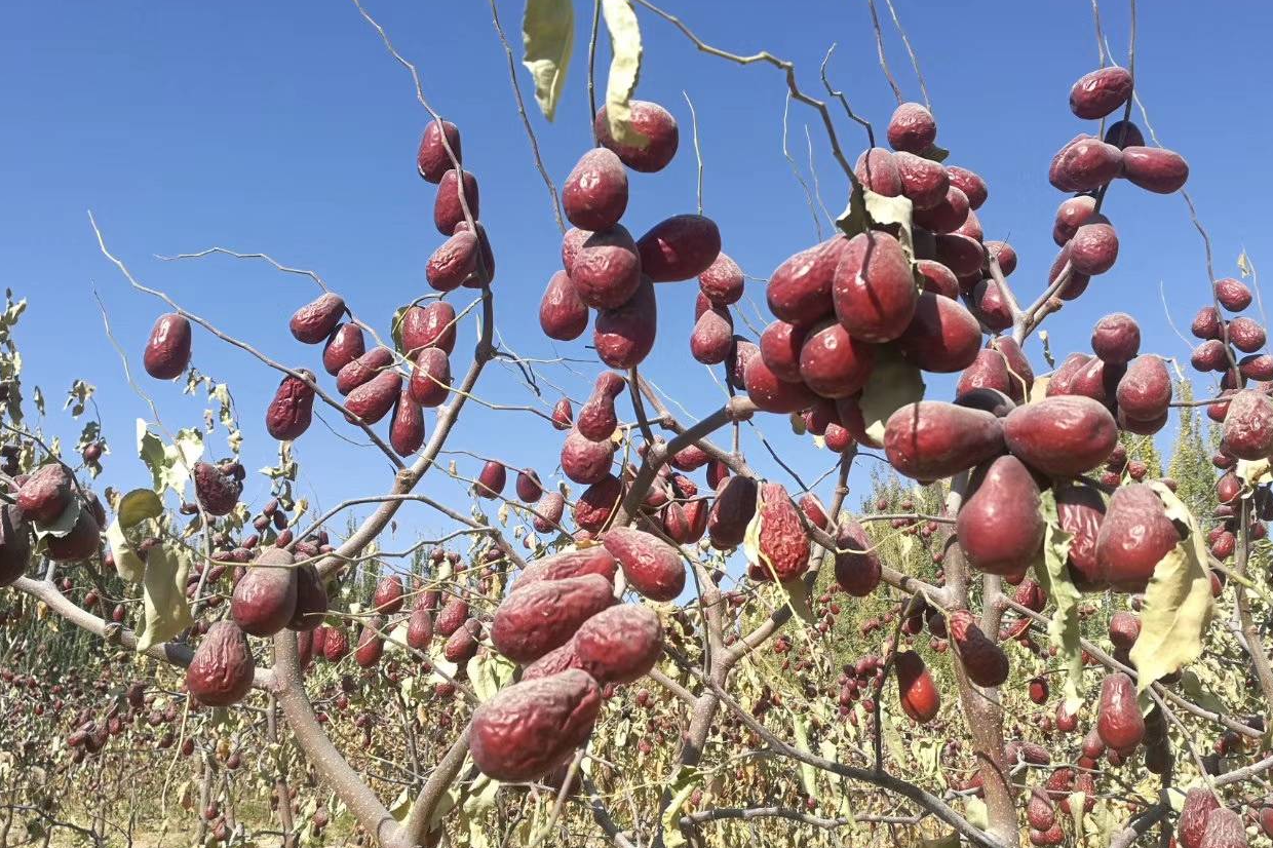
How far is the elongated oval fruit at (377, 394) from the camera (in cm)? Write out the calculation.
Opposite edges: (346, 412), (402, 379)
Real span ≈ 3.9 cm
Span in the image = sqrt((402 - 346)^2 + (412 - 379)^2) = 65 px
Focal length ≈ 1090 px
Depth = focal length * real span / span in the image = 1090 * 3.9 / 65 = 65.4 cm
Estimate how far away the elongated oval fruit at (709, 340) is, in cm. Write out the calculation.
Opposite edges: (710, 309), (710, 366)
Real span ≈ 2.8 cm
Span in the image = 366 - 309 = 57 px
Depth = focal length * real span / span in the image = 1090 * 2.8 / 57 = 53.5 cm
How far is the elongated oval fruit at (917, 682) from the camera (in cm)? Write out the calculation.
Opposite edges: (910, 650), (924, 723)
Real span ≈ 5.1 cm
Span in the image = sqrt((924 - 910)^2 + (723 - 650)^2) = 74 px
Depth = focal length * real span / span in the image = 1090 * 5.1 / 74 = 75.1 cm
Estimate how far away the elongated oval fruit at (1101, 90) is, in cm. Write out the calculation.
Opposite edges: (1069, 93), (1132, 92)
Real span ≈ 3.6 cm
Span in the image = sqrt((1132 - 1069)^2 + (93 - 92)^2) = 63 px
Depth = focal length * real span / span in the image = 1090 * 3.6 / 63 = 62.3 cm
